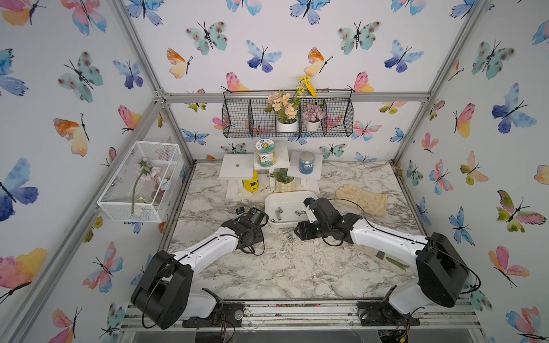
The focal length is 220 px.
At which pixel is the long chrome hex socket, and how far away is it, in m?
(278, 211), 1.009 m
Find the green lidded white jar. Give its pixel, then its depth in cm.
(265, 148), 84.1 cm
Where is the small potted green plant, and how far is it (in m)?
(283, 183), 1.003 m
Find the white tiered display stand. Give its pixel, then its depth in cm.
(235, 168), 99.1 cm
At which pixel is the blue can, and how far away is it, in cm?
(306, 160), 90.6 cm
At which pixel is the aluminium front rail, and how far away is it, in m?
(439, 312), 0.769 m
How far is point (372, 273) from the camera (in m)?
0.850
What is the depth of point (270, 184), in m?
1.084
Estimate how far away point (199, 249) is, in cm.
50.4
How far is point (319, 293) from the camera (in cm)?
80.4
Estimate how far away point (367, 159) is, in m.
1.254
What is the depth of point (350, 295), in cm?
79.7
